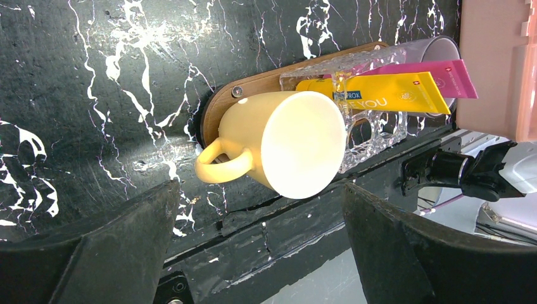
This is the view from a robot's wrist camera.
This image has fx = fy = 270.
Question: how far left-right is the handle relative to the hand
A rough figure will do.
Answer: Left: 0.03m

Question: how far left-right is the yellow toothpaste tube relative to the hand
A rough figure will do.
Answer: Right: 0.10m

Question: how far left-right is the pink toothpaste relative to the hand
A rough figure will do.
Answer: Right: 0.14m

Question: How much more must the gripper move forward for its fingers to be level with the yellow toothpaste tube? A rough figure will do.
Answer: 0.09m

